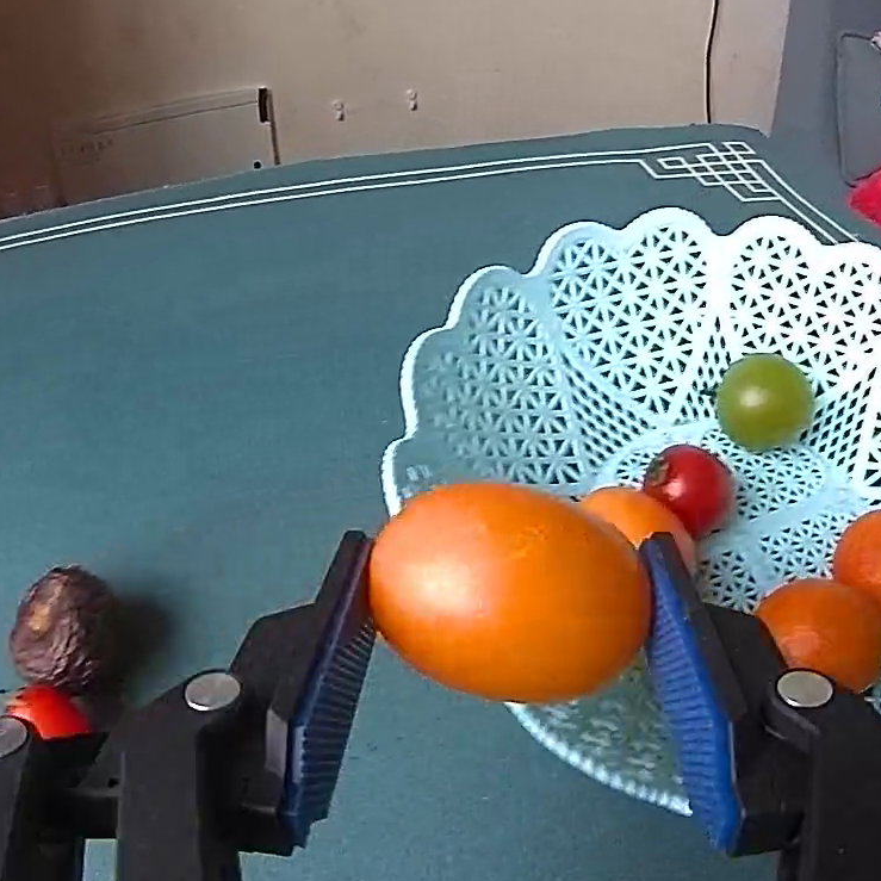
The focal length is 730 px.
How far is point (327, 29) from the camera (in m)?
1.19
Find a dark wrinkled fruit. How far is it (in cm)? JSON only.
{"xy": [64, 622], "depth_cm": 16.8}
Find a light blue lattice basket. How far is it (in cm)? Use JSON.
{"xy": [560, 370], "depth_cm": 25.5}
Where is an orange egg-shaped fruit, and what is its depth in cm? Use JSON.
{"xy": [501, 590], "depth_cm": 9.7}
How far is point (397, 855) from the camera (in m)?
0.16
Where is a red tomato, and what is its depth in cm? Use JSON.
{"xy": [687, 478], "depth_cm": 21.3}
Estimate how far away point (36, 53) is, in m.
1.01
